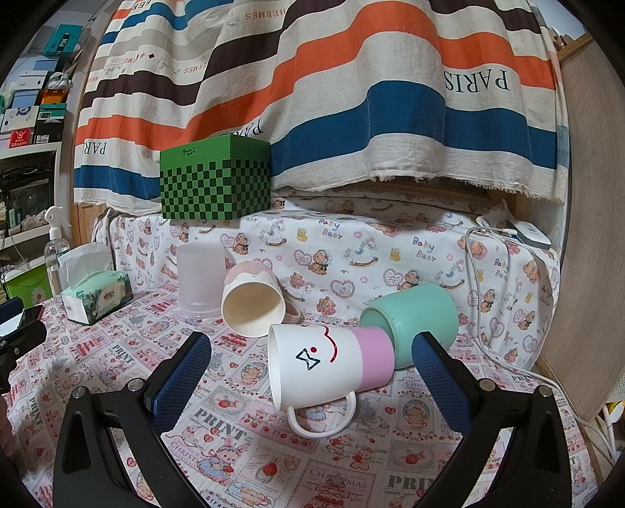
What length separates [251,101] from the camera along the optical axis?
15.35 inches

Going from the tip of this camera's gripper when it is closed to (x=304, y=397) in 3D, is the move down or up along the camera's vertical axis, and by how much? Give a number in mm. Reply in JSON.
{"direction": "down", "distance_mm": 70}

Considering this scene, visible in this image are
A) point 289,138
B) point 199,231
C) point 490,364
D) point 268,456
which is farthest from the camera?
point 199,231

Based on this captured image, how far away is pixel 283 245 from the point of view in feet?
1.16

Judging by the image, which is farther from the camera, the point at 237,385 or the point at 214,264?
the point at 214,264

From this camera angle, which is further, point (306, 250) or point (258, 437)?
point (306, 250)

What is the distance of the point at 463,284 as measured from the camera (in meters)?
0.29

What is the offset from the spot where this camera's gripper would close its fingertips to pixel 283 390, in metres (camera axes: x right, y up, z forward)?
(-0.023, -0.059, 0.033)

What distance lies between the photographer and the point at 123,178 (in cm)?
41.9

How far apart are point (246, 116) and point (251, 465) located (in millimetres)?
540

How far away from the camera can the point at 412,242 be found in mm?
299

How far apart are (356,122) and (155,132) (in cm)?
45.4

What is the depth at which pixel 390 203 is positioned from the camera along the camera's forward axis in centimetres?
40.0

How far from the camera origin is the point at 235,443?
0.494ft

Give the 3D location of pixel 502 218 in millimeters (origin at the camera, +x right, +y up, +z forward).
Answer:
(339, 81, 324)

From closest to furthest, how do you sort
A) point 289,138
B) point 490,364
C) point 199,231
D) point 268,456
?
point 268,456
point 490,364
point 289,138
point 199,231

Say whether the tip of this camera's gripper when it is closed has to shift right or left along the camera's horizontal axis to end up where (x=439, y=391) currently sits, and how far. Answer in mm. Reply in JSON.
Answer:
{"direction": "right", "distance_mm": 48}

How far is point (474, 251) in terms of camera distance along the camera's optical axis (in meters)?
0.28

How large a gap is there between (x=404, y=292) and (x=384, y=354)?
0.09 m

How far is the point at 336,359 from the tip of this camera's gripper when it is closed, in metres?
0.07

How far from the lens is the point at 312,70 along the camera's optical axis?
276 millimetres

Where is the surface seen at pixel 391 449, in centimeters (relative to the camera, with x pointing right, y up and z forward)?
(6.5, -15.5, 14.8)

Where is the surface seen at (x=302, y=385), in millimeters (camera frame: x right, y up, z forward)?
(-8, -92, 166)

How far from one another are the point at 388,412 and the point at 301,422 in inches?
3.28

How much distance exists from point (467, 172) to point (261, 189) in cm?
34.7

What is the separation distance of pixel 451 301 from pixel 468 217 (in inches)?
8.35
